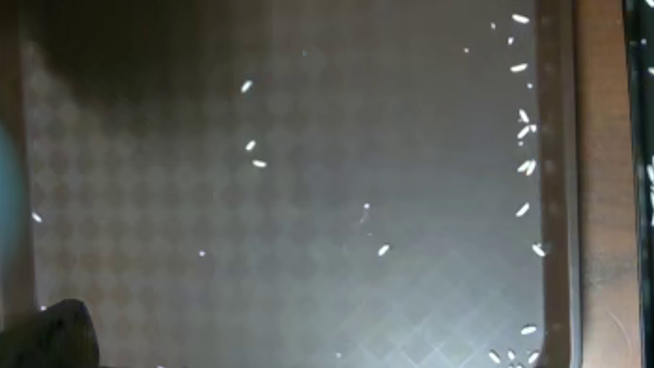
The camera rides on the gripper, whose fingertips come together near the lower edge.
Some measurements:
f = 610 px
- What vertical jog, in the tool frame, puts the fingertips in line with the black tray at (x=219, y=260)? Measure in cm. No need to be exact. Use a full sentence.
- The up/down move of the end effector in its own frame that lines it up with the black tray at (x=219, y=260) is 11 cm down.
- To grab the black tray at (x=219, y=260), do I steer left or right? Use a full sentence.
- For alignment with the black tray at (x=219, y=260), the direction of travel is left.
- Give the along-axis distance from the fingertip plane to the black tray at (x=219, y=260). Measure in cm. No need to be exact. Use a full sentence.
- The forward offset of the black tray at (x=219, y=260) from the gripper's fingertips along the approach axis is 17 cm.
